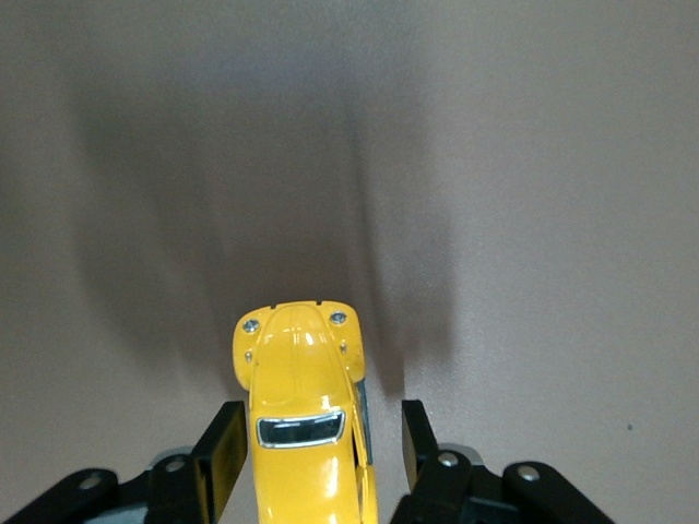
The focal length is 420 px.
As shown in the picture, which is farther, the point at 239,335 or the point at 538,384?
the point at 538,384

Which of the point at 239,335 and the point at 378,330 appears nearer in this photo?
the point at 239,335

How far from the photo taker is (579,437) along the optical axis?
0.172m

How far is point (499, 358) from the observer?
6.59 inches

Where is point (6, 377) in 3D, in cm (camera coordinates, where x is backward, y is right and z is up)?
(-16.5, -13.7, -4.5)

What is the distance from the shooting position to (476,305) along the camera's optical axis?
0.538 feet

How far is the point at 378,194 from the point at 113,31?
4.37 inches

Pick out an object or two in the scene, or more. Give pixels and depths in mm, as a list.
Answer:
- yellow car [295, 438]: 127 mm

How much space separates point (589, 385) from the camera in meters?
0.169

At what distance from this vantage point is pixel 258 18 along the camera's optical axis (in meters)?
0.149

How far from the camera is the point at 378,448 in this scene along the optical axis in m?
0.172

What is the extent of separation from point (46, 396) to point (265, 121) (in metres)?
0.139

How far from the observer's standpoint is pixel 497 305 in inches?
6.47

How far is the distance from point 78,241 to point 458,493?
0.509 ft

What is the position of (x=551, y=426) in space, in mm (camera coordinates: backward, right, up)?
(-172, 81, -67)

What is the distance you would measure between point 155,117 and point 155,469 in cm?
11.7

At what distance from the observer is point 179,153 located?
155mm
